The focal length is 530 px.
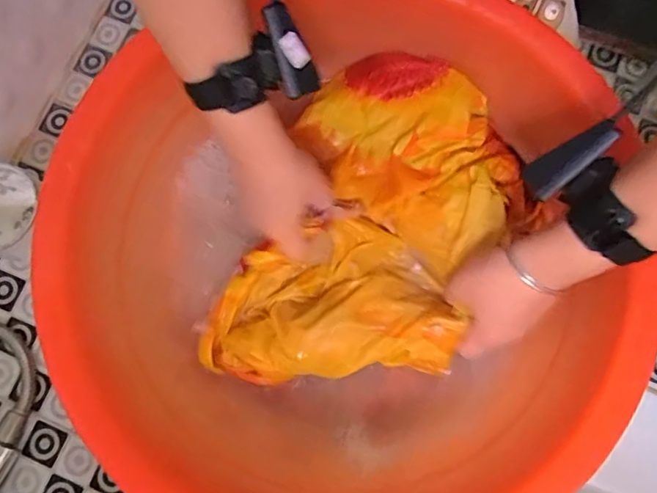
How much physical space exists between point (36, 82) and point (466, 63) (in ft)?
1.387

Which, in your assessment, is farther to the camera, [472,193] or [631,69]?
[631,69]

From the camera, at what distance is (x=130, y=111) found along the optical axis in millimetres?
439

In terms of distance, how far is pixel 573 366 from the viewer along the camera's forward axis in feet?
1.351

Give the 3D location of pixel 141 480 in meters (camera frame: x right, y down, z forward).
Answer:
(-0.137, 0.171, 0.385)

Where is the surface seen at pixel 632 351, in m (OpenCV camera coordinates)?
(0.214, 0.073, 0.371)

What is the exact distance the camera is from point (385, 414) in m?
0.481

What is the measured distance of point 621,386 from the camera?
0.366 metres

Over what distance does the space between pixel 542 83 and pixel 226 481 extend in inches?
16.85

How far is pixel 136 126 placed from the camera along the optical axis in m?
0.450

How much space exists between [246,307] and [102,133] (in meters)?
0.197

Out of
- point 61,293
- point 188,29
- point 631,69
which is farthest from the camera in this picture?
point 631,69

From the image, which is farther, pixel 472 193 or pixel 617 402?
pixel 472 193

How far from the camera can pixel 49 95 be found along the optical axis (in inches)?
21.73

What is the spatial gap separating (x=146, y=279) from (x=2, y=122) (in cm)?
21.3

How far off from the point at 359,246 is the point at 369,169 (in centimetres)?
7.3

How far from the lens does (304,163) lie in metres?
0.430

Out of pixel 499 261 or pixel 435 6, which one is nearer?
pixel 499 261

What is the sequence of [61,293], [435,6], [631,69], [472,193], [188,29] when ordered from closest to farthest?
[188,29] → [61,293] → [472,193] → [435,6] → [631,69]

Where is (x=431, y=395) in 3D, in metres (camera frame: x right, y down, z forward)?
(0.093, 0.135, 0.479)

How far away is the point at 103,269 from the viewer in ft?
1.443

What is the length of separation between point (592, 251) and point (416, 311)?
0.522 ft

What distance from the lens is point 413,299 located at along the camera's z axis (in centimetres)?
46.5
